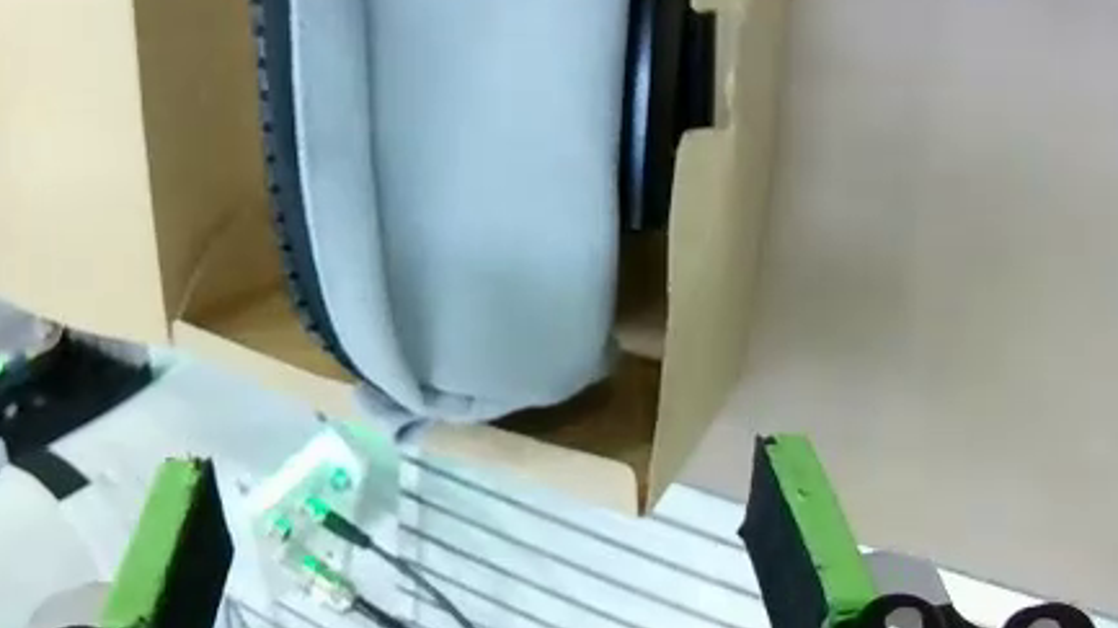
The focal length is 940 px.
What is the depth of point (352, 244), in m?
0.230
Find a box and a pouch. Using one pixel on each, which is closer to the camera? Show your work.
Box: at (726, 115), depth ≈ 20.6 cm
Pouch: at (455, 32), depth ≈ 22.7 cm
Depths: 20.6 < 22.7
Closer: box
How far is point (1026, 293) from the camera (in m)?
0.241
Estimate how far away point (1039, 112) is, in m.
0.225
